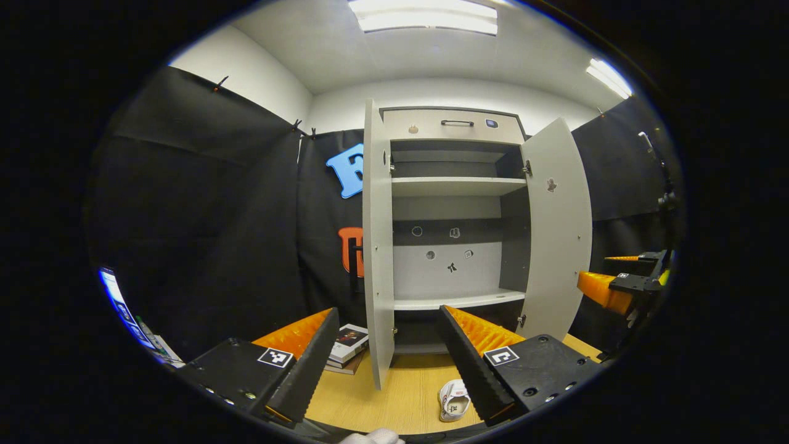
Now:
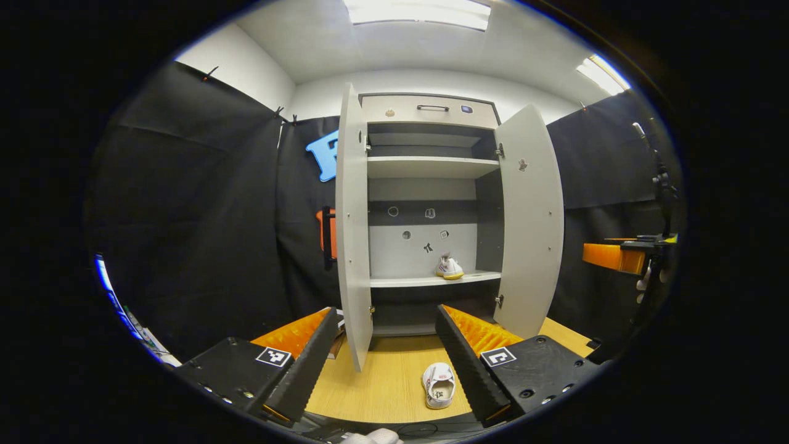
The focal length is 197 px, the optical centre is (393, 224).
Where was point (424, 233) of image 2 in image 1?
[448, 253]
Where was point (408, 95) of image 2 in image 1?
[430, 109]
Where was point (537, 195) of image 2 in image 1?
[565, 216]
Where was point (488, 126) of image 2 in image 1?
[514, 141]
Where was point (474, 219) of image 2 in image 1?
[499, 238]
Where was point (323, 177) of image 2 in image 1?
[344, 194]
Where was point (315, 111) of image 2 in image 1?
[334, 124]
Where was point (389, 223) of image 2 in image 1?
[413, 243]
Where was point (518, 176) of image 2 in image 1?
[547, 196]
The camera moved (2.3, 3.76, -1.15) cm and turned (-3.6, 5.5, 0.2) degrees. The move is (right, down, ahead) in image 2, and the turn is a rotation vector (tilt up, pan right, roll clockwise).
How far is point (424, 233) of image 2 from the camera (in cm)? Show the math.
In image 1: (448, 253)
Lens distortion: small
Without the rotation = (448, 253) rotated by (3.6, -5.5, -0.2) degrees = (428, 240)
Parallax in y = 240 - 233 = 7 px, too small to triangulate
Estimated depth ≈ 78.4 cm
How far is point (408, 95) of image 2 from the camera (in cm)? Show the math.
In image 1: (430, 109)
Lens distortion: too large to triangulate
Estimated depth ≈ 57.9 cm
